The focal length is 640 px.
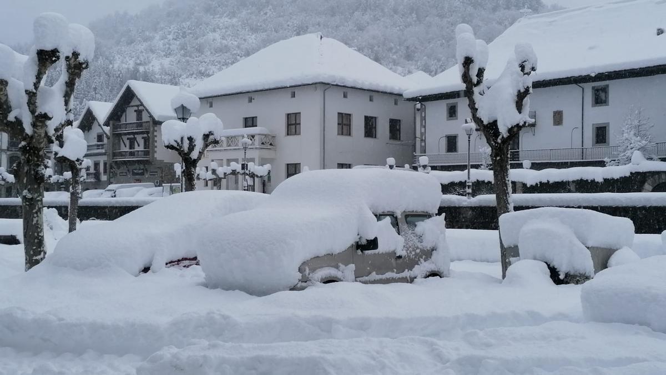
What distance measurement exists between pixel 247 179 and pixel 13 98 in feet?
96.6

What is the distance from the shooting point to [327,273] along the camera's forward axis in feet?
28.4

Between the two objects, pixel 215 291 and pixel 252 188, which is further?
pixel 252 188

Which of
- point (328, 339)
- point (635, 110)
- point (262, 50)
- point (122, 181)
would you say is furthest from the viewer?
point (122, 181)

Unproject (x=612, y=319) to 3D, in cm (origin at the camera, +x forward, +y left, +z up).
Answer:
(714, -313, -148)

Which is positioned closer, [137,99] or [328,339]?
[328,339]

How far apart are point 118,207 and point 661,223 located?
25.1m

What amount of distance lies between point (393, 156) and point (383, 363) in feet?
128

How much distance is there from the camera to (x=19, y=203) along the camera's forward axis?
117 ft

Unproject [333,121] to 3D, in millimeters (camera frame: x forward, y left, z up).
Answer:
(41188, -18, 4265)

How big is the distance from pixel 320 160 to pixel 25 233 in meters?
28.6

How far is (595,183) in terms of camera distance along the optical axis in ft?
95.9

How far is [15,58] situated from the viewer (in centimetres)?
1179

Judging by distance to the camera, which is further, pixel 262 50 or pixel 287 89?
pixel 262 50

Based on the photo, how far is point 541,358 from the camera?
19.2 ft

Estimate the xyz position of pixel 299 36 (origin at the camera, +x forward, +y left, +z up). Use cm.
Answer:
(4775, 251, 1126)

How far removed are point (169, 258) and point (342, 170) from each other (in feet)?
10.7

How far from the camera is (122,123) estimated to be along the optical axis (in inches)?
2303

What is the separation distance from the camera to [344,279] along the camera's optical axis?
8.83 m

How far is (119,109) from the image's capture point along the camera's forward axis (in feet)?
193

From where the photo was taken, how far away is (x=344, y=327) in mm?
7070

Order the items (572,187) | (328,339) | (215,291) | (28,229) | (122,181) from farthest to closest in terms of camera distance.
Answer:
(122,181)
(572,187)
(28,229)
(215,291)
(328,339)

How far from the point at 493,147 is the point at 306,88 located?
28685 mm
